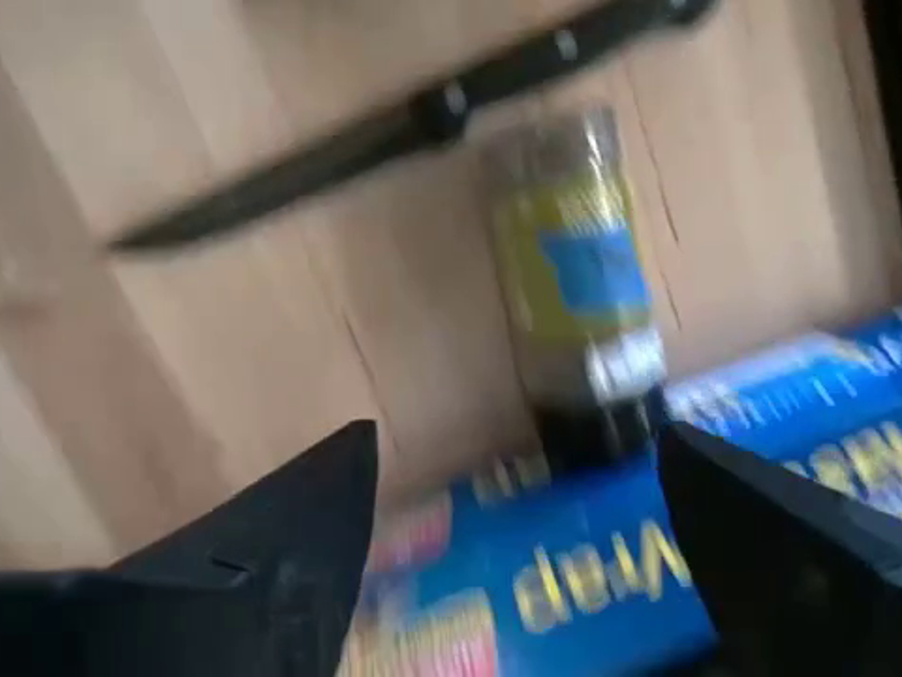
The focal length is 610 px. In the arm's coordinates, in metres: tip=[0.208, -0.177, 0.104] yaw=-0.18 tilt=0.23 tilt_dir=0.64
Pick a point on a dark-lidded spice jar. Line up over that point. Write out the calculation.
Dark-lidded spice jar: pixel (583, 283)
Going straight down, the gripper lands at: (444, 333)
Error right in the image ≈ 0.038 m
Error up in the image ≈ 0.021 m
Image right, in the arm's axes = (cos(yaw), sin(yaw)) = (cos(-0.18), sin(-0.18)) = (0.984, -0.179)
Image up, in the arm's axes = (-sin(yaw), cos(yaw)) = (0.179, 0.984)
Move = error right × image right + error up × image up = 0.038 × (0.984, -0.179) + 0.021 × (0.179, 0.984) = (0.041, 0.014) m
Goal = tip + move = (0.208, -0.177) + (0.041, 0.014) = (0.249, -0.163) m
Distance to move = √(0.041² + 0.014²) = 0.043 m
Lined up before moving (within 0.02 m)? 0.043 ≥ 0.02, so no
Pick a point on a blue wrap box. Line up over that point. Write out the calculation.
Blue wrap box: pixel (622, 533)
Going straight down, the gripper lands at: (444, 333)
Error right in the image ≈ 0.045 m
Error up in the image ≈ -0.050 m
Image right, in the arm's axes = (cos(yaw), sin(yaw)) = (cos(-0.18), sin(-0.18)) = (0.984, -0.179)
Image up, in the arm's axes = (-sin(yaw), cos(yaw)) = (0.179, 0.984)
Move = error right × image right + error up × image up = 0.045 × (0.984, -0.179) + (-0.050) × (0.179, 0.984) = (0.035, -0.057) m
Goal = tip + move = (0.208, -0.177) + (0.035, -0.057) = (0.243, -0.234) m
Distance to move = √(0.035² + (-0.057)²) = 0.067 m
Lined up before moving (within 0.02 m)? 0.067 ≥ 0.02, so no
